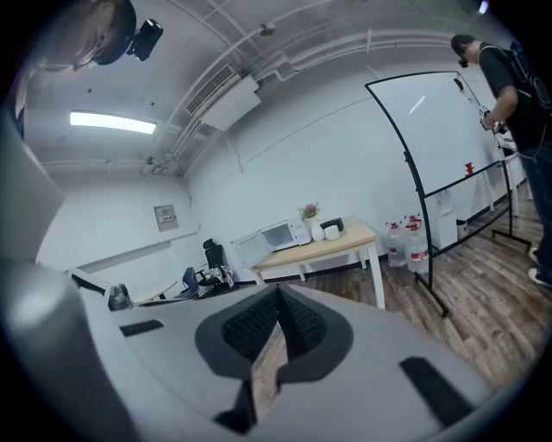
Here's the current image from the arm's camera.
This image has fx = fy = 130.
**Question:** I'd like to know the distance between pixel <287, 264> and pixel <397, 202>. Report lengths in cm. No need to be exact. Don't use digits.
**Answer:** One hundred sixty-one centimetres.

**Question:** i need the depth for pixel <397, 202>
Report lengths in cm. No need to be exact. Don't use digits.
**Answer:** One hundred thirty-three centimetres.

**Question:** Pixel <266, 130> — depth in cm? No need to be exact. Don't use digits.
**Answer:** One hundred ninety-one centimetres.

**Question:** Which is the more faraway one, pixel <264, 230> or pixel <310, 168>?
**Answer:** Pixel <310, 168>.

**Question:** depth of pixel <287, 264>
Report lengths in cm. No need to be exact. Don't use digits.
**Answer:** Ninety-three centimetres.

